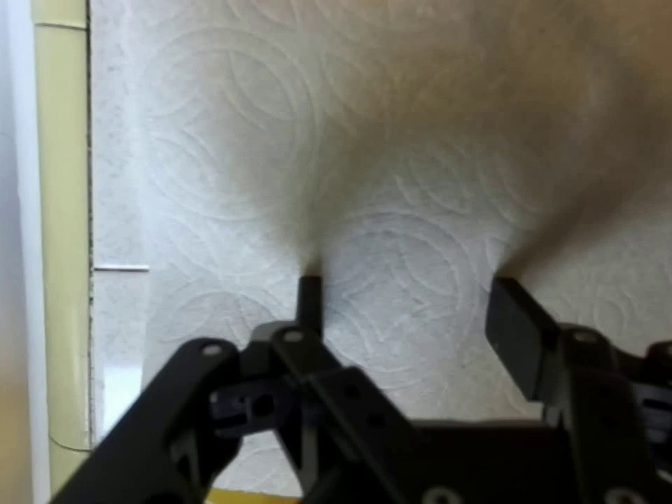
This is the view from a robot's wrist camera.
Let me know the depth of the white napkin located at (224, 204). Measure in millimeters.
Around 161 mm.
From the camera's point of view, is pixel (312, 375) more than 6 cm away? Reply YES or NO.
YES.
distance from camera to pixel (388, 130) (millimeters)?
Around 156 mm.
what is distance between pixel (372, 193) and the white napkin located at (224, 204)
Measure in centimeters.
Around 4.7 cm.
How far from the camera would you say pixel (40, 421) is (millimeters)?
Around 210 mm.
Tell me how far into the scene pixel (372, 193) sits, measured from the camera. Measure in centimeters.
Around 16.2 cm.
